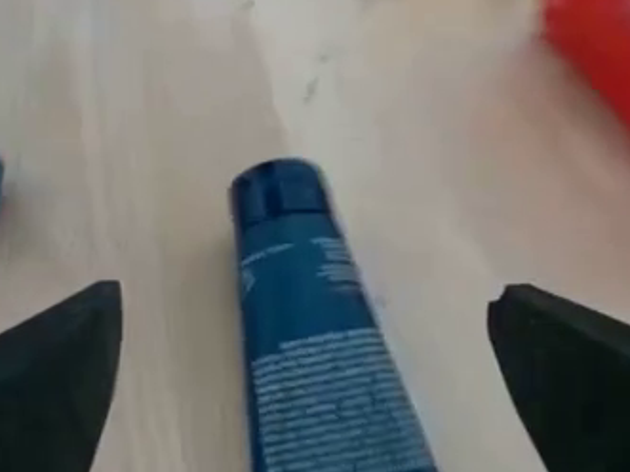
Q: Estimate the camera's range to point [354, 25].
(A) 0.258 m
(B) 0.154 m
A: (A)
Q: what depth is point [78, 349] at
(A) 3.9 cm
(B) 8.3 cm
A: (B)
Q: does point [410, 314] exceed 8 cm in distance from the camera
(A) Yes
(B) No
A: (A)
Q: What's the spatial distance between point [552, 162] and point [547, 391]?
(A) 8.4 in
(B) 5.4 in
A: (B)
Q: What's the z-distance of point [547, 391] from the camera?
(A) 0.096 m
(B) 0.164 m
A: (A)
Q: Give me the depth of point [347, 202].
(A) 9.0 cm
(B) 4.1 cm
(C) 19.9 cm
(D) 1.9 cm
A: (C)
